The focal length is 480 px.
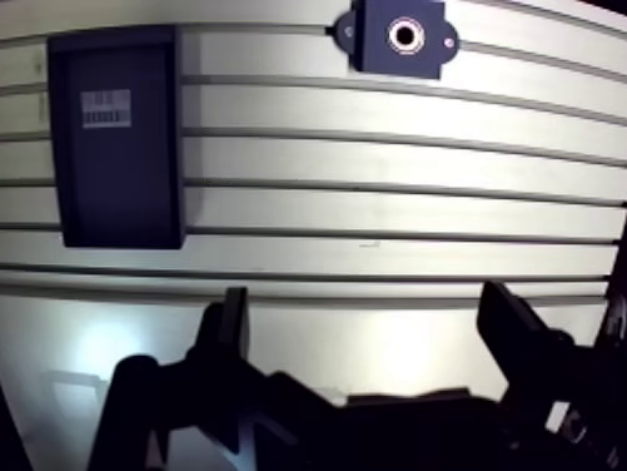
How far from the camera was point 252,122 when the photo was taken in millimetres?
442

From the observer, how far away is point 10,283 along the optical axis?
0.480 m

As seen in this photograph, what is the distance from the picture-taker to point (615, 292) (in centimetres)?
54.9

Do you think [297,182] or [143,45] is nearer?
[143,45]

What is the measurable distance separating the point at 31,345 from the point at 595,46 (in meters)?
0.737

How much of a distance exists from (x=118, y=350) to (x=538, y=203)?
1.654ft

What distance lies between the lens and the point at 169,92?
1.367 feet

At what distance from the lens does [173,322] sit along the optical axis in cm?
50.0

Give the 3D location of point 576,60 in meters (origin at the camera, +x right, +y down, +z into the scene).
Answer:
(0.287, -0.187, 0.439)

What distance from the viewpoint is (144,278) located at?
0.492 metres

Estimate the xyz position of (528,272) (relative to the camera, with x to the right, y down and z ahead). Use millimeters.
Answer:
(255, 43, 528)

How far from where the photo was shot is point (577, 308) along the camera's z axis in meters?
0.540

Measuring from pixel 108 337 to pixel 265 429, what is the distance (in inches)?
18.37

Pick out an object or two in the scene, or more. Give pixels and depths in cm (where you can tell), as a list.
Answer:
- pale label [104, 107]: 41.5 cm
- pale ring [392, 35]
- tray [117, 188]: 44.7 cm

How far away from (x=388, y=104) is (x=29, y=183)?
38.1cm

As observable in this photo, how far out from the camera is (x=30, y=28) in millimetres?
382

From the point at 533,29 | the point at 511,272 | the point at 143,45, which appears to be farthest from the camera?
the point at 511,272

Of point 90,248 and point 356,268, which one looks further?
point 356,268
